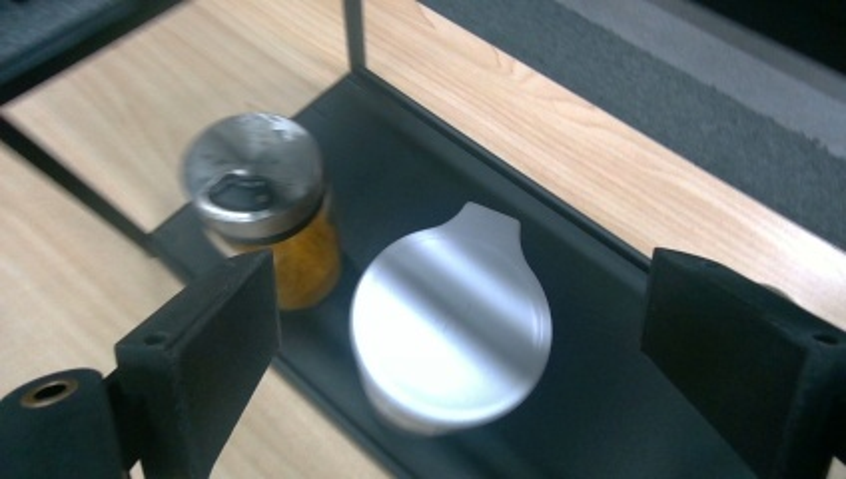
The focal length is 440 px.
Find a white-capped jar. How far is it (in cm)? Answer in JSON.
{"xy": [451, 318], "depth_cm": 19.4}
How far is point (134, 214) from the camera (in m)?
0.37
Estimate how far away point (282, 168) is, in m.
0.26
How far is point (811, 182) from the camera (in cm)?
123.9
